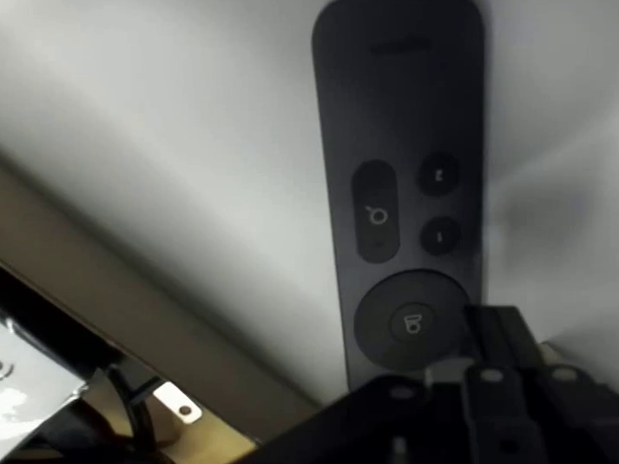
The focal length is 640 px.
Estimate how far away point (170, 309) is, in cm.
18.9
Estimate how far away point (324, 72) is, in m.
0.168
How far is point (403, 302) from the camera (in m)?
0.205
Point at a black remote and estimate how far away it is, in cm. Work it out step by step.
Location: (403, 110)
Edge pixels: (328, 193), (483, 177)
Size in pixels = sqrt((483 - 328)^2 + (193 - 177)^2) = 156 px
True size: about 4.6 cm
Distance from the camera = focal length * true size / size in pixels = 640 * 4.6 / 156 = 18.9 cm
